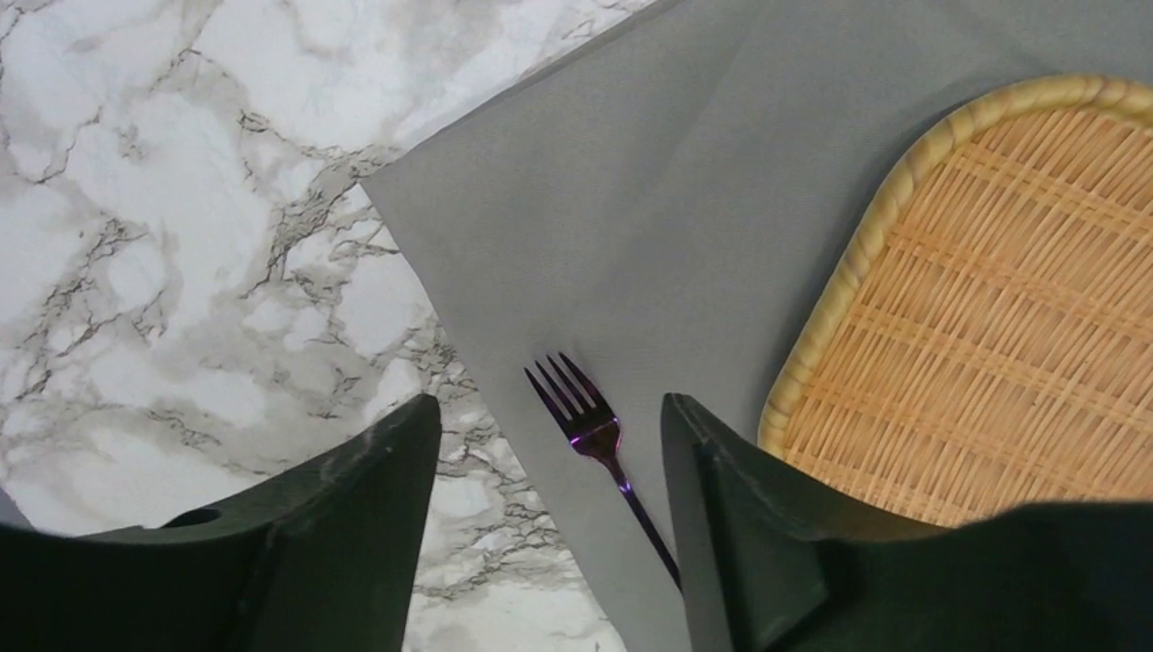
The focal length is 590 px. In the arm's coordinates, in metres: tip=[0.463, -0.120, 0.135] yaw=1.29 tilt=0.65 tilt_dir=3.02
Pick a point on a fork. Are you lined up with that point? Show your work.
Fork: pixel (586, 420)
Going straight down, the gripper lands at: (591, 321)
Offset right in the picture ≈ -0.001 m
Offset up in the picture ≈ -0.046 m
Picture right, in the arm's axes = (cos(yaw), sin(yaw)) = (cos(1.29), sin(1.29)) = (0.277, 0.961)
Picture up, in the arm's axes = (-sin(yaw), cos(yaw)) = (-0.961, 0.277)
Move = offset right × picture right + offset up × picture up = -0.001 × (0.277, 0.961) + (-0.046) × (-0.961, 0.277) = (0.044, -0.014) m
New position = tip + move = (0.463, -0.120) + (0.044, -0.014) = (0.507, -0.134) m
Distance to move = √(0.044² + (-0.014)²) = 0.046 m
Lined up (within 0.02 m)? 0.046 ≥ 0.02, so no
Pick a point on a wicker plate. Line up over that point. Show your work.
Wicker plate: pixel (959, 404)
Going straight down, the gripper lands at: (591, 321)
Offset right in the picture ≈ 0.151 m
Offset up in the picture ≈ -0.029 m
Picture right, in the arm's axes = (cos(yaw), sin(yaw)) = (cos(1.29), sin(1.29)) = (0.277, 0.961)
Picture up, in the arm's axes = (-sin(yaw), cos(yaw)) = (-0.961, 0.277)
Move = offset right × picture right + offset up × picture up = 0.151 × (0.277, 0.961) + (-0.029) × (-0.961, 0.277) = (0.070, 0.137) m
New position = tip + move = (0.463, -0.120) + (0.070, 0.137) = (0.533, 0.017) m
Distance to move = √(0.070² + 0.137²) = 0.154 m
Already lined up (within 0.02 m)? 0.154 ≥ 0.02, so no
